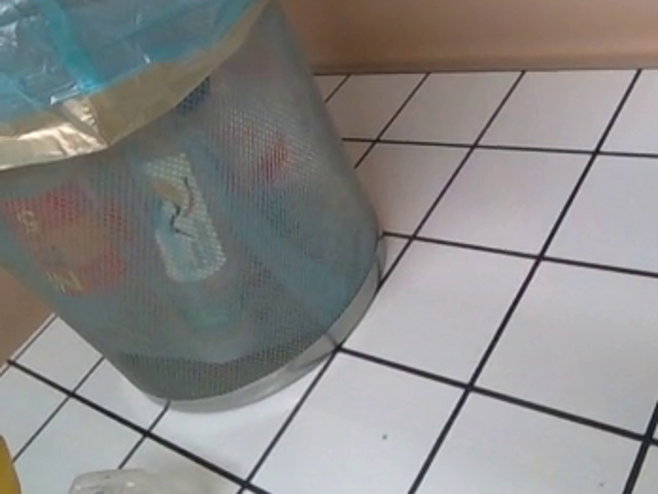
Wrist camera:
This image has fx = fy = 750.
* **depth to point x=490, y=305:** 46 cm
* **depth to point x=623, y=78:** 55 cm
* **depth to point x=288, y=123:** 43 cm
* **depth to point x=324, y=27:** 79 cm
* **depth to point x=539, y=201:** 50 cm
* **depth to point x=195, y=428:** 49 cm
